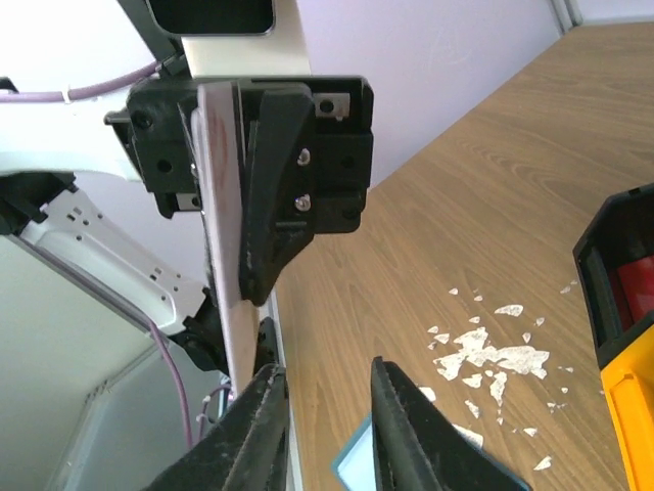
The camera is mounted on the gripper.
> Can you tell how far the spot at pixel (x=406, y=128) is from the camera (centimeters)?
77.4 cm
> What's farther from the viewpoint: the spot at pixel (x=212, y=358) or the spot at pixel (x=533, y=438)?
the spot at pixel (x=212, y=358)
> From this vantage point, how far off is the spot at pixel (x=188, y=360) (centimeters)?
74.0 cm
> Is the spot at pixel (x=414, y=110) nearer the camera than the spot at pixel (x=249, y=270), or is it the reverse?
the spot at pixel (x=249, y=270)
> Find the distance between the spot at pixel (x=123, y=234) and the camera. (in centimeters)
45.8 cm
> Distance of the spot at pixel (x=533, y=438) relative to the spot at pixel (x=123, y=234) (centimeters)?
45.2 cm
